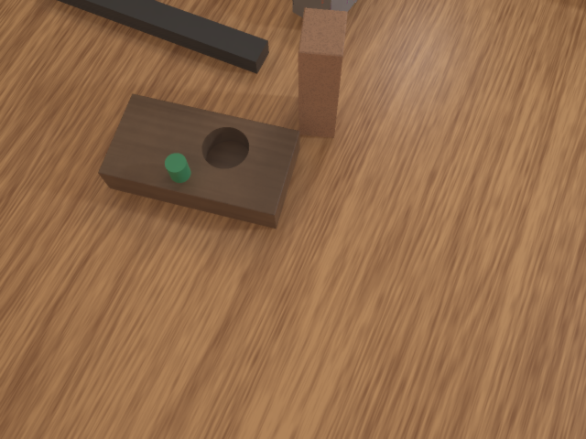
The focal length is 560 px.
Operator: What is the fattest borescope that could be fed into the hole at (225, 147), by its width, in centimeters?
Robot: Approximately 3.6 cm.
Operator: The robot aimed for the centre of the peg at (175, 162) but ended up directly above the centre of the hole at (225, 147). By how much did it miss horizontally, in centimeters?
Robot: Approximately 3.9 cm.
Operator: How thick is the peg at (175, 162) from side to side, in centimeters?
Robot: Approximately 1.5 cm.
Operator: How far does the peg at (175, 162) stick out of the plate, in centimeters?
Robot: Approximately 1.7 cm.
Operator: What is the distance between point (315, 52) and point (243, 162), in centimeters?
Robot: Approximately 10.0 cm.
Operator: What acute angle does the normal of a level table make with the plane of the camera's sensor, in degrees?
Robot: Approximately 69 degrees.
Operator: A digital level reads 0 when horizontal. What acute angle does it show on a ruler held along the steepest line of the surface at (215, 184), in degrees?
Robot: Approximately 0 degrees.
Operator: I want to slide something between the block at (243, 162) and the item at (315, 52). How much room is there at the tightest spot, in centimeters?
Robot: Approximately 1.2 cm.
